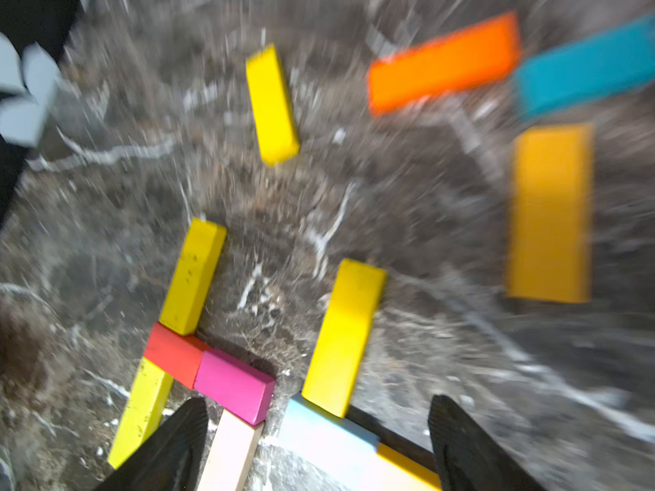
farther item, the light blue bar at pixel 324,433 vs the surface at 211,116: the surface at 211,116
the light blue bar at pixel 324,433 to the surface at 563,84 dist: 9.5 in
the surface at 551,47 depth value: 7.4 in
Distance (the surface at 123,21, the surface at 223,447): 18.8 in
the surface at 223,447 depth (from camera): 7.6 in
farther from viewpoint the surface at 563,84 vs the surface at 89,397: the surface at 89,397
distance between the surface at 89,397 and the surface at 211,116: 11.4 in
